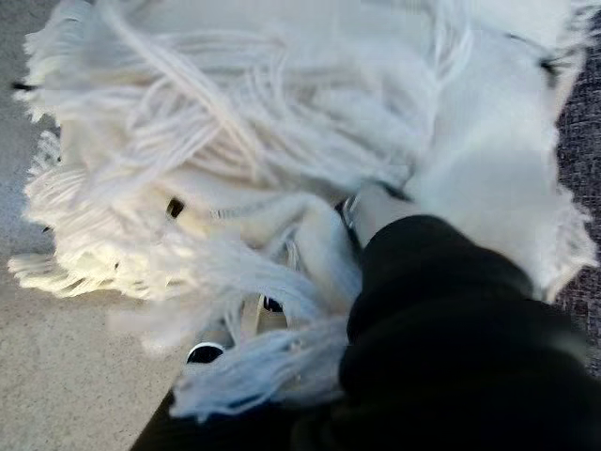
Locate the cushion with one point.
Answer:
(235, 142)

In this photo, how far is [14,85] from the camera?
0.255 metres

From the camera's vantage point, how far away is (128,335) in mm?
299

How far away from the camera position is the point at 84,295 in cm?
27.8

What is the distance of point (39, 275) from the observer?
10.10 inches

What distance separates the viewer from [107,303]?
0.945 ft

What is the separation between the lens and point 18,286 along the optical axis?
0.249 meters

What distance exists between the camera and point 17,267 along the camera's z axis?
0.249m

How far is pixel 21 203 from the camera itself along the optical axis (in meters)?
0.253
